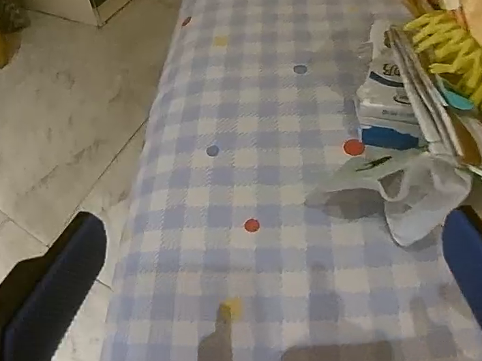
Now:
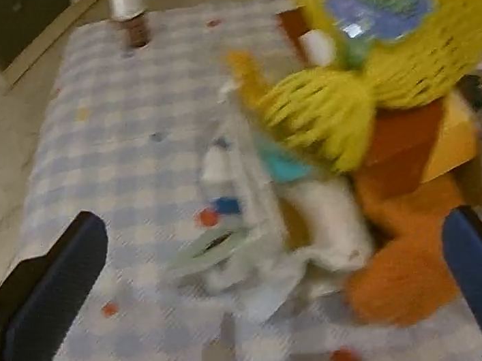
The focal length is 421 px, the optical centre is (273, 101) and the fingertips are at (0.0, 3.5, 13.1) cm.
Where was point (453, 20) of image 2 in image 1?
out of view
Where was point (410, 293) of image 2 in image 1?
out of view
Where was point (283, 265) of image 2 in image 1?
[454, 180]
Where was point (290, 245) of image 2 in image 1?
[462, 163]
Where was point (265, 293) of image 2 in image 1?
[417, 216]
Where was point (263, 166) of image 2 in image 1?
[436, 92]
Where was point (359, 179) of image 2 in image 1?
out of view
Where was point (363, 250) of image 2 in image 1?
out of view
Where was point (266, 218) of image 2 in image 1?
[441, 137]
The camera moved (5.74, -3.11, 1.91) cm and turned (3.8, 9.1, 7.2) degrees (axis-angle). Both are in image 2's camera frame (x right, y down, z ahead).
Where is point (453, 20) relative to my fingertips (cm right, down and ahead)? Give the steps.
Match in image 1: out of view, so can't triangulate
Depth ≈ 21.1 cm
Right of the camera ≈ 9.8 cm
Down from the camera ≈ -4.4 cm
Offset = (right, down, depth) − fingertips = (9.8, -4.4, 21.1) − (0.0, 3.5, 13.1) = (9.8, -7.9, 8.0) cm
If I closed now, would that point be between the fingertips? no
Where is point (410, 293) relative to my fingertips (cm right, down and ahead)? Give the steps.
Match in image 1: out of view, so can't triangulate
Depth ≈ 18.5 cm
Right of the camera ≈ 6.8 cm
Down from the camera ≈ 9.5 cm
Offset = (right, down, depth) − fingertips = (6.8, 9.5, 18.5) − (0.0, 3.5, 13.1) = (6.8, 6.0, 5.4) cm
If I closed now, would that point be between the fingertips? no
